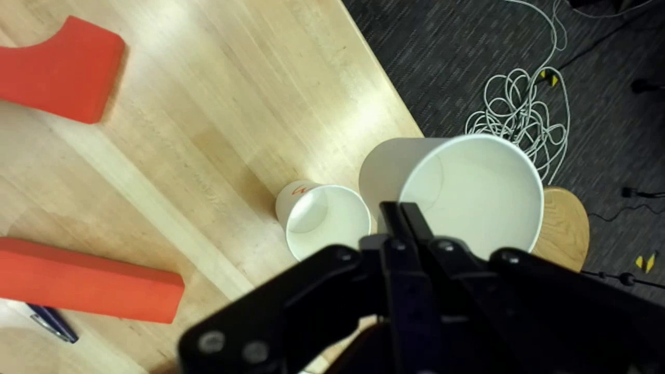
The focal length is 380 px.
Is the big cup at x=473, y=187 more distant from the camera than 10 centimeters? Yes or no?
Yes

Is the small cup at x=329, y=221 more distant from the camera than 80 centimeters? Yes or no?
No

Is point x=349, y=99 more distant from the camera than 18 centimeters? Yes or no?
Yes

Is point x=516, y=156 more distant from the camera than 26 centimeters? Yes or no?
No

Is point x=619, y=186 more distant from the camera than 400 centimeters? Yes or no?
No

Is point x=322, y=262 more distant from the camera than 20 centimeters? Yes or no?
No

